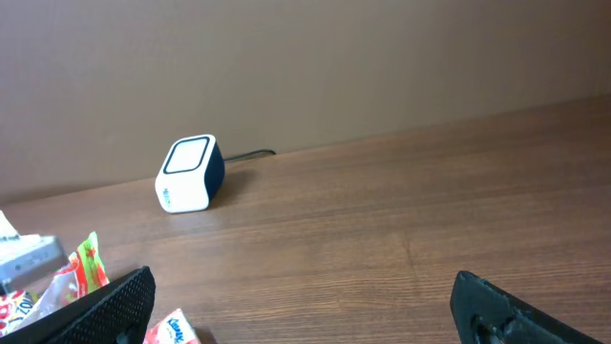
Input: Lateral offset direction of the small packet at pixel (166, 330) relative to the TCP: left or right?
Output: left
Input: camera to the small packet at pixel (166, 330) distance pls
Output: ~26.6 cm
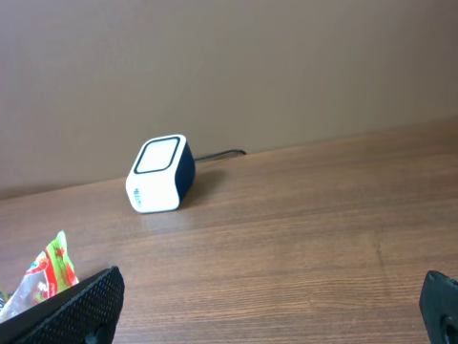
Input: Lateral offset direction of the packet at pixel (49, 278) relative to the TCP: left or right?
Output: left
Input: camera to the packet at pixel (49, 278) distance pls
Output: ~34.6 cm
